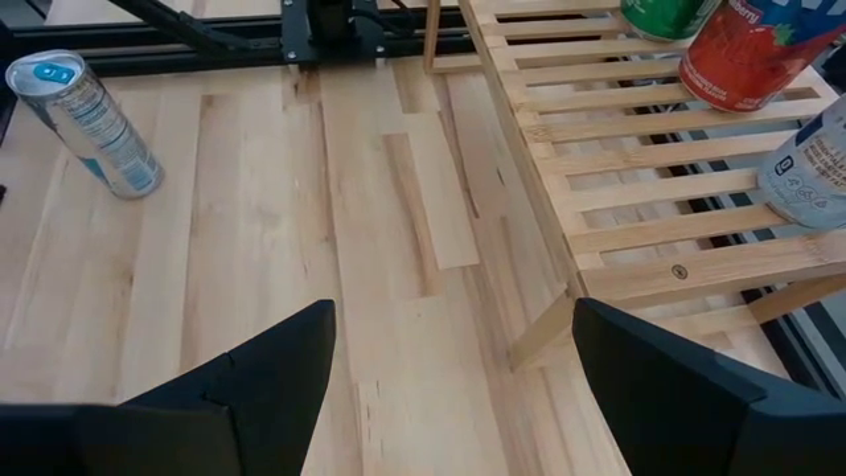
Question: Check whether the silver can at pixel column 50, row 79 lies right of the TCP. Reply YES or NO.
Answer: NO

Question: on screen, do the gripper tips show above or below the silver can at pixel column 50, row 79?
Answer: below

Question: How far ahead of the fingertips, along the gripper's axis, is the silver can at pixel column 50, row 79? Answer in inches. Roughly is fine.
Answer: 9 in

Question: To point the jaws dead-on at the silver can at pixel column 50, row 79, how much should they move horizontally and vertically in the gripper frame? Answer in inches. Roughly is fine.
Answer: left 11 in; up 2 in

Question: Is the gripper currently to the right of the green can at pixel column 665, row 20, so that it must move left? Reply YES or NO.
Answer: NO

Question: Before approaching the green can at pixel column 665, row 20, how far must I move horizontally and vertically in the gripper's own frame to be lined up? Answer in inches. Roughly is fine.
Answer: right 7 in; up 4 in

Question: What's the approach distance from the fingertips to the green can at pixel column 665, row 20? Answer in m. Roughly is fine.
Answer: 0.25 m

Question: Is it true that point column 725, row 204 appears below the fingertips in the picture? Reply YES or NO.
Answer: NO

